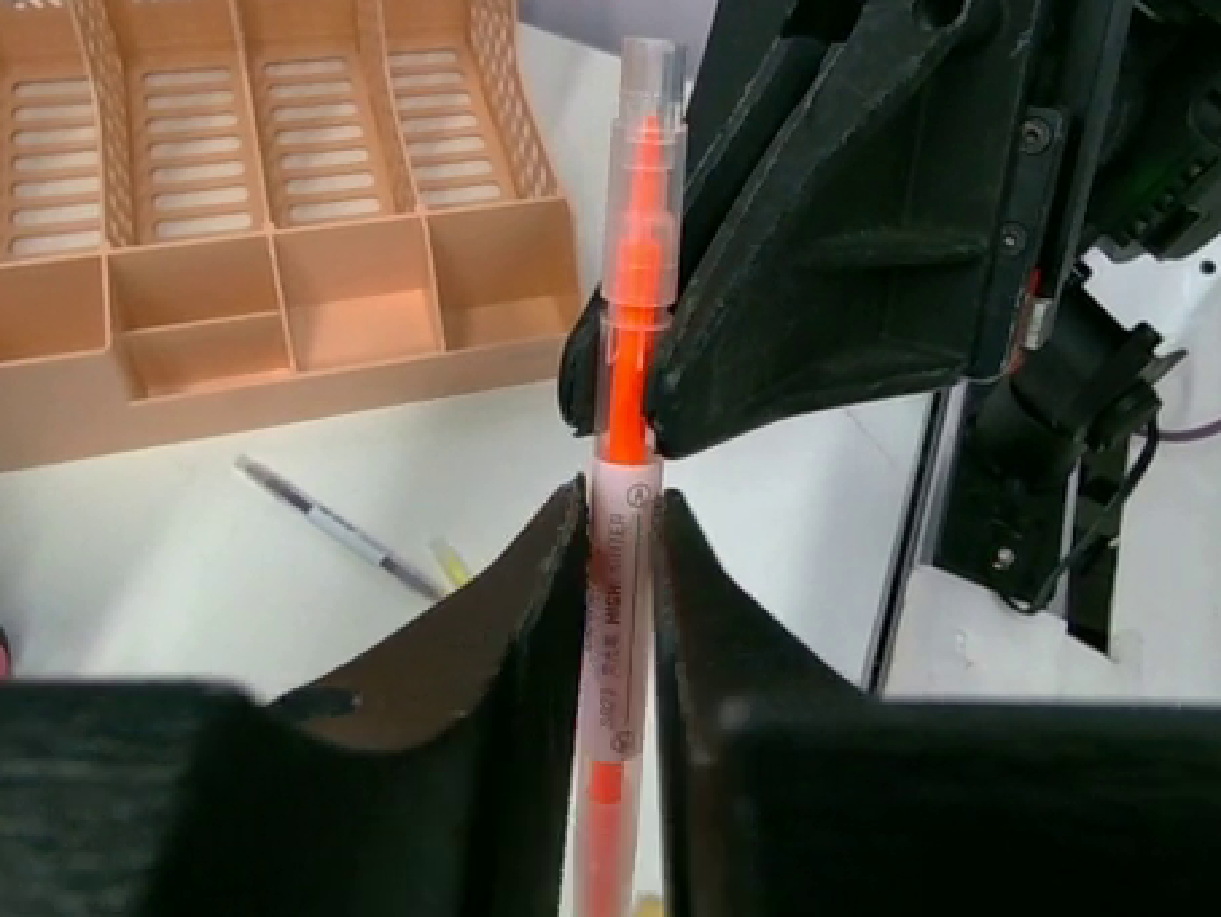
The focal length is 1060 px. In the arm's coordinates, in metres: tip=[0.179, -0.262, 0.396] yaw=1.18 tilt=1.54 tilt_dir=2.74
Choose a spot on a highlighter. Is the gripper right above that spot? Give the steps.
Highlighter: pixel (641, 240)
Going straight down, the gripper lands at: (618, 505)
Error right in the picture ≈ 0.000 m
Error up in the picture ≈ 0.025 m
Picture right, in the arm's axes = (cos(yaw), sin(yaw)) = (cos(1.18), sin(1.18)) = (0.381, 0.925)
Picture up, in the arm's axes = (-sin(yaw), cos(yaw)) = (-0.925, 0.381)
Move = error right × picture right + error up × picture up = 0.000 × (0.381, 0.925) + 0.025 × (-0.925, 0.381) = (-0.023, 0.010) m
New position = tip + move = (0.179, -0.262) + (-0.023, 0.010) = (0.156, -0.252) m
Distance to move = √((-0.023)² + 0.010²) = 0.025 m
Lined up (within 0.02 m)? 0.025 ≥ 0.02, so no
